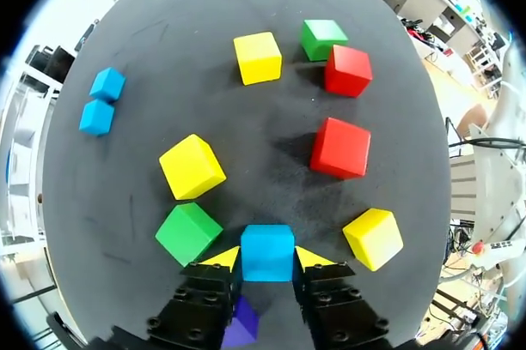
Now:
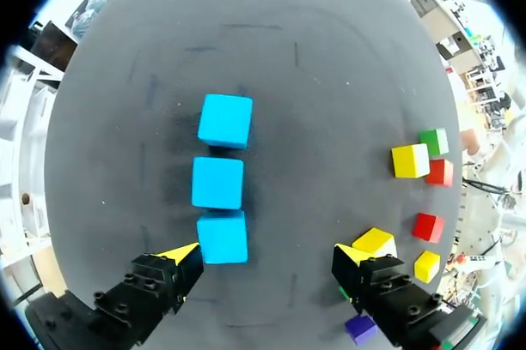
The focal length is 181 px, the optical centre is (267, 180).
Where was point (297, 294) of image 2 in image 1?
[137, 222]
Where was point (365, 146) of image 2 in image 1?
[200, 68]
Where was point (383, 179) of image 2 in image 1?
[223, 90]
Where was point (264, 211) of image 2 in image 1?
[118, 136]
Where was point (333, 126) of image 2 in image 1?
[171, 65]
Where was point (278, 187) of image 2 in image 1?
[127, 118]
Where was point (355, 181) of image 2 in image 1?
[183, 98]
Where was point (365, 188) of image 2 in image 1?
[195, 102]
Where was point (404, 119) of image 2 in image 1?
hidden
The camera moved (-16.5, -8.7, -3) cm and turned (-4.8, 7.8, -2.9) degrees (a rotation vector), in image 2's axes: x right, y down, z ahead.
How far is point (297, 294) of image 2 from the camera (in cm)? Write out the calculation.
Match in image 1: (137, 222)
Lens distortion: too large to triangulate
Depth by eye ≈ 14.5 cm
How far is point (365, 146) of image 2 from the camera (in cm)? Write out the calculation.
Match in image 1: (200, 68)
Lens distortion: too large to triangulate
Depth by eye ≈ 14.8 cm
